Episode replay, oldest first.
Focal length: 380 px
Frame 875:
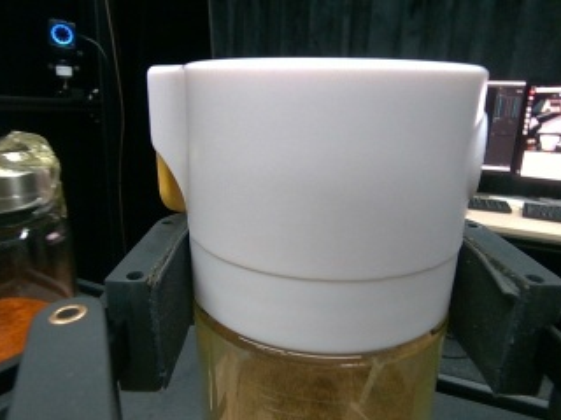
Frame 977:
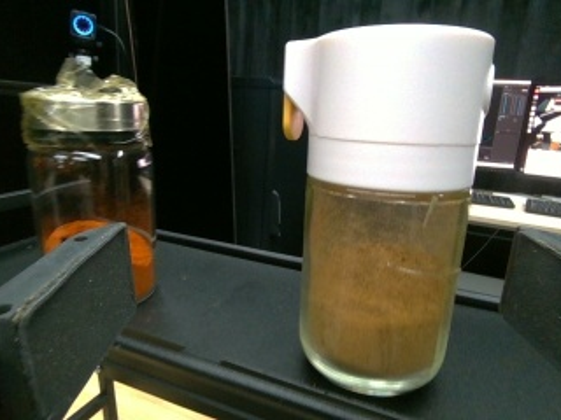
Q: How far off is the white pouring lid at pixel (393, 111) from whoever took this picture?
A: 11.3 cm
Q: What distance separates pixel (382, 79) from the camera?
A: 11.2 cm
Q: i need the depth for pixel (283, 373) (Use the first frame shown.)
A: 7.1 cm
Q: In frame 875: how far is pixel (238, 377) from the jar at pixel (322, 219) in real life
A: 3.8 cm
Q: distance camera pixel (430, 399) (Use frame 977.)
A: 14.1 cm
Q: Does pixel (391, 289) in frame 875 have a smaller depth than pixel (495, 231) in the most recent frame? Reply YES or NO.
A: YES
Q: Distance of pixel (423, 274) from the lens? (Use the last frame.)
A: 12.4 cm
